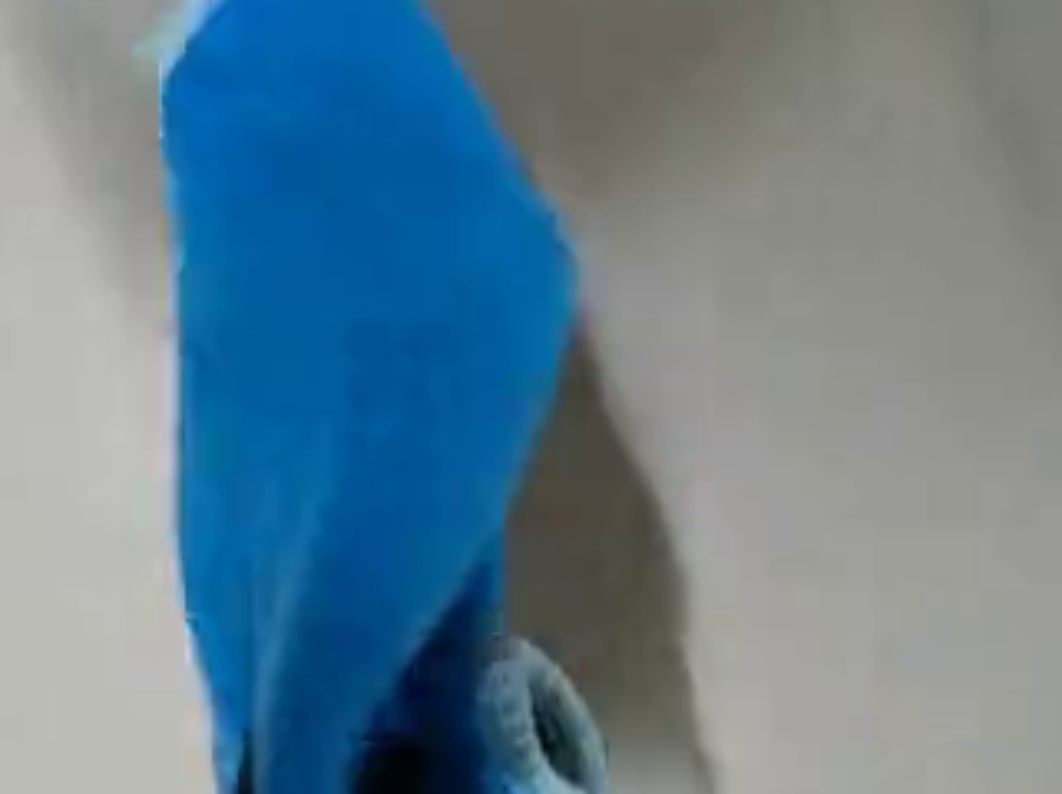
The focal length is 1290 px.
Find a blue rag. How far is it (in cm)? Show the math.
Location: (372, 253)
Endpoints: (178, 494), (535, 438)
Size in pixels = sqrt((535 - 178)^2 + (494 - 438)^2) = 361 px
Actual size ≈ 4.3 cm
Distance from the camera = focal length * actual size / size in pixels = 1290 * 4.3 / 361 = 15.4 cm
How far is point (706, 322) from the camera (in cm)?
20.7
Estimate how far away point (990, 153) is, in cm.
19.3
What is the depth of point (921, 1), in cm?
18.5
